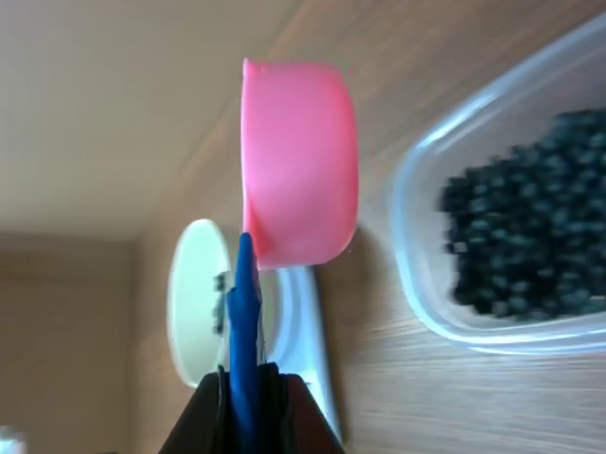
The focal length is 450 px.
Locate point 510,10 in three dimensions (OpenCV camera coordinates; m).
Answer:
(0.130, -0.137, 0.294)

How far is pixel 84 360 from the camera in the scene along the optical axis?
1024 mm

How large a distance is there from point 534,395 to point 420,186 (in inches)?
5.30

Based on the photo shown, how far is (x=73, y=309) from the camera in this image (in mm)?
1049

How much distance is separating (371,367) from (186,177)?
55.3 cm

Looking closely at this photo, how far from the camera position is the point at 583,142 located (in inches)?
8.86

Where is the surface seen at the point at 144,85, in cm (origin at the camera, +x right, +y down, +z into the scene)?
(-22.4, -20.0, 60.7)

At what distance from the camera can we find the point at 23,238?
3.407 ft

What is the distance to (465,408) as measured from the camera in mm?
297

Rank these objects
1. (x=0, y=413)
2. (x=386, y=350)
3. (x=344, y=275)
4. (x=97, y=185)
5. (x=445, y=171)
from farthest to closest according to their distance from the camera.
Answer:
1. (x=0, y=413)
2. (x=97, y=185)
3. (x=344, y=275)
4. (x=386, y=350)
5. (x=445, y=171)

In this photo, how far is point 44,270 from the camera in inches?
41.09

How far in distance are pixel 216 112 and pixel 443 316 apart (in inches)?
21.63

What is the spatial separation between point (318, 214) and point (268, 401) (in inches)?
2.51

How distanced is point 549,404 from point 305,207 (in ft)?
0.69

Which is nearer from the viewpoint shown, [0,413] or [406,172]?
[406,172]

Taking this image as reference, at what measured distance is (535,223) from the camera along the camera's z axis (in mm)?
232

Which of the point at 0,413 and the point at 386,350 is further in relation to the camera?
the point at 0,413

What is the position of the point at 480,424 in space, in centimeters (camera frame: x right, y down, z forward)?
(11.0, 12.4, 28.7)

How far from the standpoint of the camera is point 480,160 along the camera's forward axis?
0.26 metres

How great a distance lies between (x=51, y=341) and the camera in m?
1.00

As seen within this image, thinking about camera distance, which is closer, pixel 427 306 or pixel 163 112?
pixel 427 306

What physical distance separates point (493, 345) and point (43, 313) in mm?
1089

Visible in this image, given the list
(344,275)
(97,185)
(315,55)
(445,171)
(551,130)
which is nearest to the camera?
(551,130)
